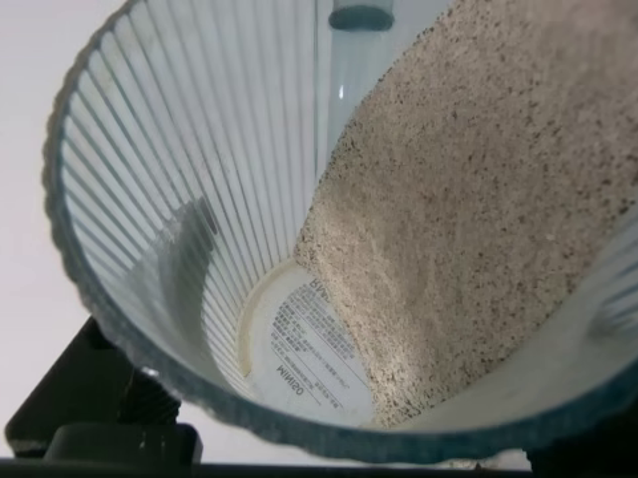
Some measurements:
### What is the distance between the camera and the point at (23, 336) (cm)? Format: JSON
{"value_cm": 26.6}

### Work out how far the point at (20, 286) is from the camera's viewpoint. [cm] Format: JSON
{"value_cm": 25.8}

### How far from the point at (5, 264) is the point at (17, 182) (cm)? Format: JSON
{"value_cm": 5.3}

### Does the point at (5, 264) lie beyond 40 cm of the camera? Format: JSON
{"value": false}

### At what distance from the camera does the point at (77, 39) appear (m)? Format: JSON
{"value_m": 0.225}

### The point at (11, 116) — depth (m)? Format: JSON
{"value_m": 0.234}

